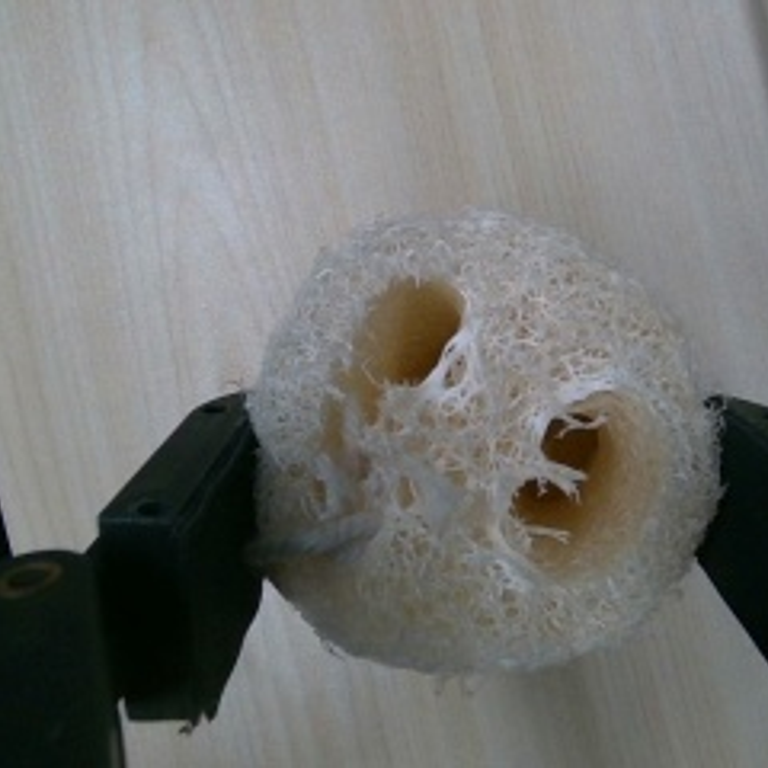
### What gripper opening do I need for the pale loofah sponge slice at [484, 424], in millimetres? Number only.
50

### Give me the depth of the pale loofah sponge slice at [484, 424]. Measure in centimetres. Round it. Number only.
7

